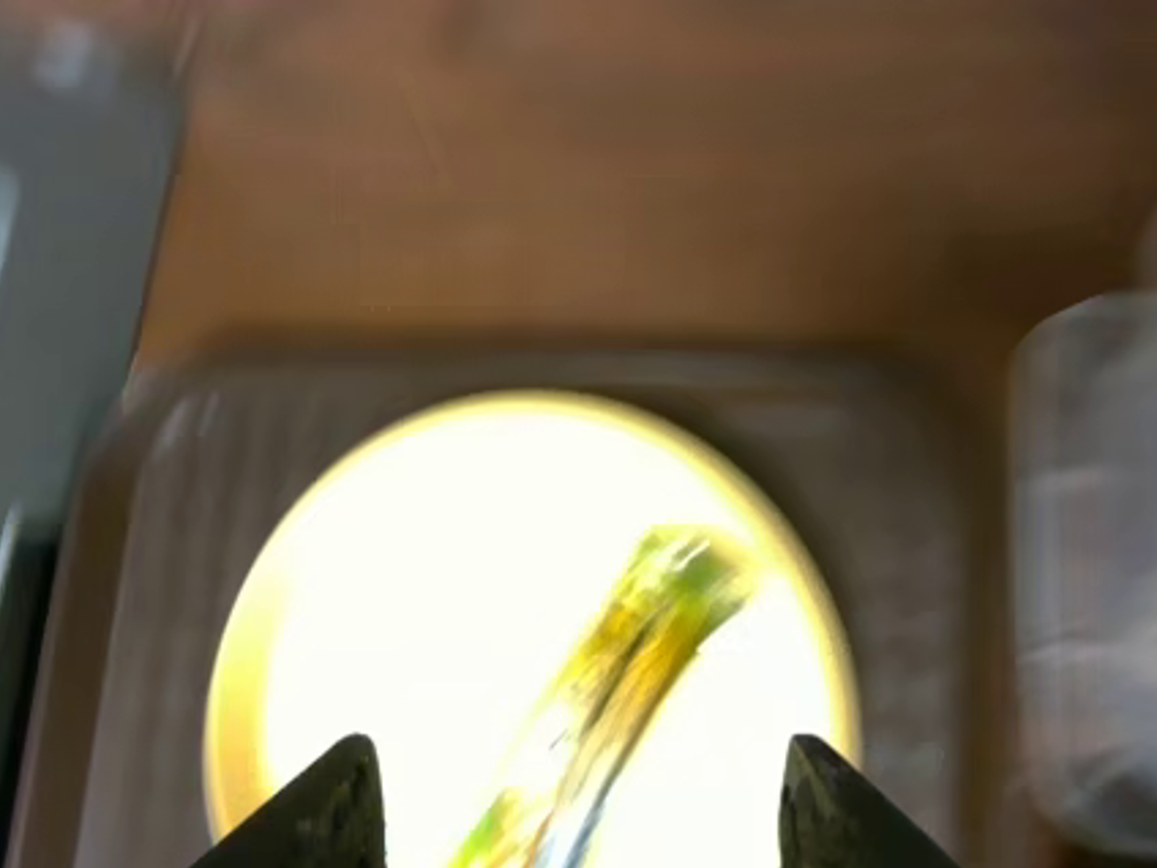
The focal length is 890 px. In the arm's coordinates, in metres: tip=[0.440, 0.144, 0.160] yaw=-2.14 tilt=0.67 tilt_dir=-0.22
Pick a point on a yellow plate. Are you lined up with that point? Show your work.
Yellow plate: pixel (443, 560)
Spot straight below the gripper: (725, 722)
Gap right in the picture ≈ -0.083 m
Gap up in the picture ≈ 0.047 m
Picture right, in the arm's axes = (cos(yaw), sin(yaw)) = (cos(-2.14), sin(-2.14)) = (-0.539, -0.842)
Picture up, in the arm's axes = (-sin(yaw), cos(yaw)) = (0.842, -0.539)
Move = gap right * picture right + gap up * picture up = -0.083 * (-0.539, -0.842) + 0.047 * (0.842, -0.539) = (0.084, 0.045) m
Target = tip + move = (0.440, 0.144) + (0.084, 0.045) = (0.524, 0.189) m
Length of the move = sqrt(0.084^2 + 0.045^2) = 0.095 m
Lined up (within 0.02 m)? 0.095 >= 0.02, so no
